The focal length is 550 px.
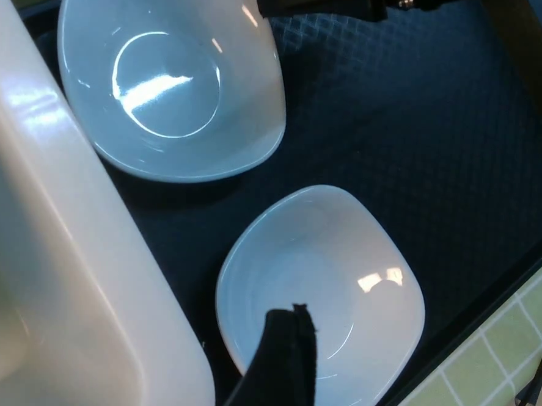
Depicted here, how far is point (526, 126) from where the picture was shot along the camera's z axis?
0.46 metres

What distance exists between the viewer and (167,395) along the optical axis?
155 mm

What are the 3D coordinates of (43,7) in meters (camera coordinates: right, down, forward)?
(-0.122, -0.105, 0.294)

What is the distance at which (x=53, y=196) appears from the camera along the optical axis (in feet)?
0.49

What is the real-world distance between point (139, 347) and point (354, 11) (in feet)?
0.73

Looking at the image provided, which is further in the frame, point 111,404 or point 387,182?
point 387,182

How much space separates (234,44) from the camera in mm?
337

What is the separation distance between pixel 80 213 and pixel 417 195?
28.9 cm

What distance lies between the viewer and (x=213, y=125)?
0.33m

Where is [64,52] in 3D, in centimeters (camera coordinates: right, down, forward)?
(-10.4, -7.6, 27.5)

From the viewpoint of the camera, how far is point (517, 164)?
44.8 cm

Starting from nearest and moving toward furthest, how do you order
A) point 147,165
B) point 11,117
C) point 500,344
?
point 11,117
point 147,165
point 500,344

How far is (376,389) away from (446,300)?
0.326 ft

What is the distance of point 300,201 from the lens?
1.054ft

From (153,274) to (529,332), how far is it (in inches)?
14.08

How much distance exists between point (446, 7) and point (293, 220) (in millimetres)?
238

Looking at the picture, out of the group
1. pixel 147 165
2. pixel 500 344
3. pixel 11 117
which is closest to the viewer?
pixel 11 117

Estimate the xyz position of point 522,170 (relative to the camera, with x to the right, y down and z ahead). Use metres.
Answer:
(0.199, -0.026, 0.449)

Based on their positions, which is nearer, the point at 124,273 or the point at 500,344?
the point at 124,273

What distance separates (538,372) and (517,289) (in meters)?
0.06

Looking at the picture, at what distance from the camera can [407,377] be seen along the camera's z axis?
0.36 m

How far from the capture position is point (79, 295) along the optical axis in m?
0.16

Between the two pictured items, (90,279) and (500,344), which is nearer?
(90,279)
